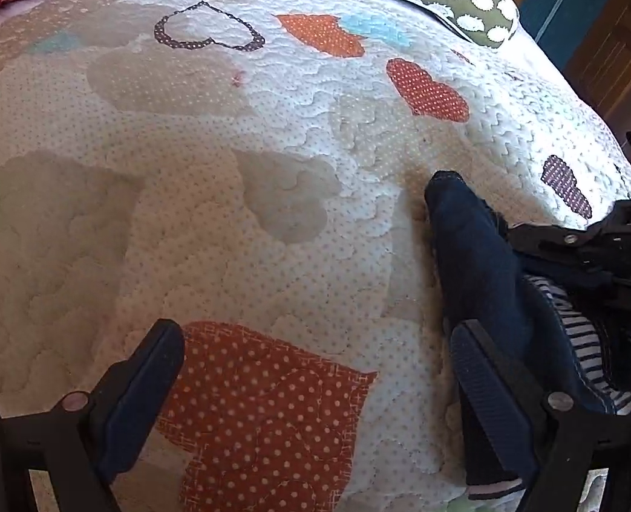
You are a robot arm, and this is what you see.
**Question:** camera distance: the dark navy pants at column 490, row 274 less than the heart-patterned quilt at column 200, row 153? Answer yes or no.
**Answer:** yes

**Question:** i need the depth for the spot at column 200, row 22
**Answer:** 0.283 meters

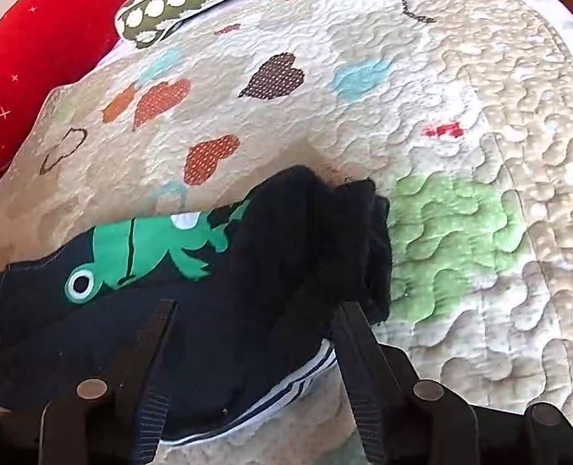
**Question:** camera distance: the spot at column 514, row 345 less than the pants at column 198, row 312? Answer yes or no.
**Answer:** yes

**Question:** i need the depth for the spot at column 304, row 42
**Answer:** 0.382 meters

